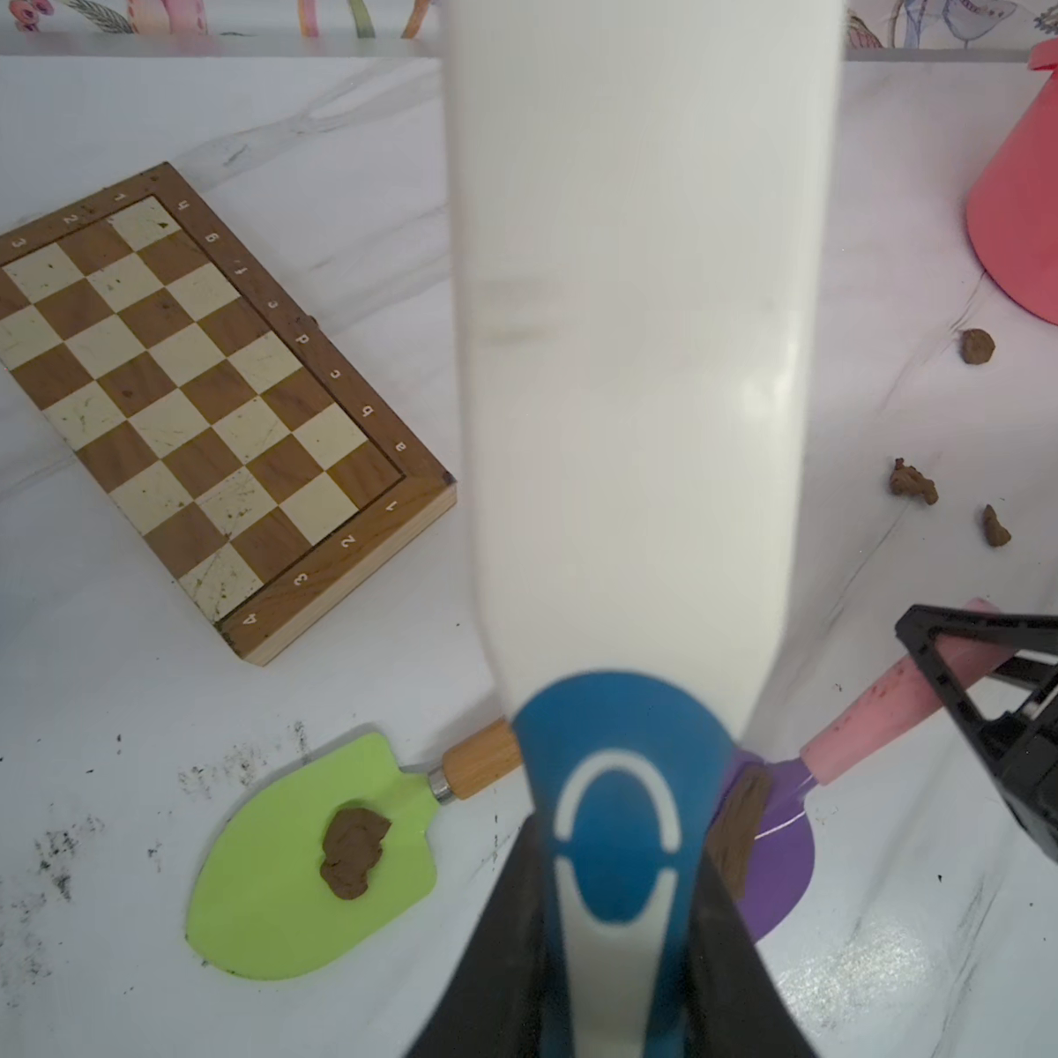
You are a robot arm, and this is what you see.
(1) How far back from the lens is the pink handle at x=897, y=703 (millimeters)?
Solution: Approximately 244 mm.
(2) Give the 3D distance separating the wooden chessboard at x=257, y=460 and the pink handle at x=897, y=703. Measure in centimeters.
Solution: The distance is about 30.5 cm.
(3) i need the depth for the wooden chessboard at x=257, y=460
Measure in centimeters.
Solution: That's 28.4 cm.
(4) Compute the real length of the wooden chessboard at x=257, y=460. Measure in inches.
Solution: It comes to about 9.5 in.
